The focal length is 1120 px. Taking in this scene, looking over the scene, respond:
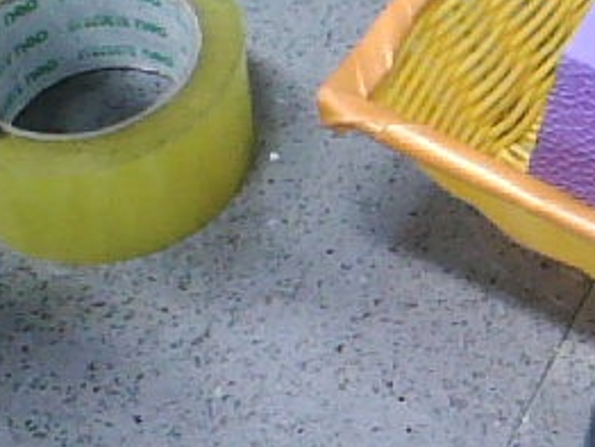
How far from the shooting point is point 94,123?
419mm

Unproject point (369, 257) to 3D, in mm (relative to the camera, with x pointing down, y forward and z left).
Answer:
(11, 374, -24)

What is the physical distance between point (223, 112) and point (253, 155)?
4.4 centimetres

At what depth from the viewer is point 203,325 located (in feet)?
1.187

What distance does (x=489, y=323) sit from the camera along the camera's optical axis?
356 millimetres

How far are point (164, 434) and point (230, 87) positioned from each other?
113mm

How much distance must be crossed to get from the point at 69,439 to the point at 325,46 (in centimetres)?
18.4

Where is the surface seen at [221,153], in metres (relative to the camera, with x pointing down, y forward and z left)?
(-0.023, 0.371, 0.025)

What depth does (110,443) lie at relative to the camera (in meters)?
0.338

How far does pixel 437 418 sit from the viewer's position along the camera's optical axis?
337mm

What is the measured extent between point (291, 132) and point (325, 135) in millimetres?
13

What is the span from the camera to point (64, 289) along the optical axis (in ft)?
1.224

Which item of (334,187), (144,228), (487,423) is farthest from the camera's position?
(334,187)

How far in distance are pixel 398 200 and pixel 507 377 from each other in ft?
0.250

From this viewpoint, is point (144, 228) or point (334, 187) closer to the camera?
point (144, 228)

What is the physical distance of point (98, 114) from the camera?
1.383ft

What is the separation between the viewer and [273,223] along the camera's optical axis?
0.385 metres

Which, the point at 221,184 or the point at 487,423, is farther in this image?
the point at 221,184

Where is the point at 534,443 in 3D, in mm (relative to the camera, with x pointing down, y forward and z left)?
(65, 331, -70)

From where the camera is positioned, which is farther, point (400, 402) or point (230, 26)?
point (230, 26)

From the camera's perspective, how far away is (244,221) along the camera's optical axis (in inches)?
15.23

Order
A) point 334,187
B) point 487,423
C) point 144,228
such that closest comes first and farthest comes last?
1. point 487,423
2. point 144,228
3. point 334,187

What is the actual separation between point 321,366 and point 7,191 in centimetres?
11.2
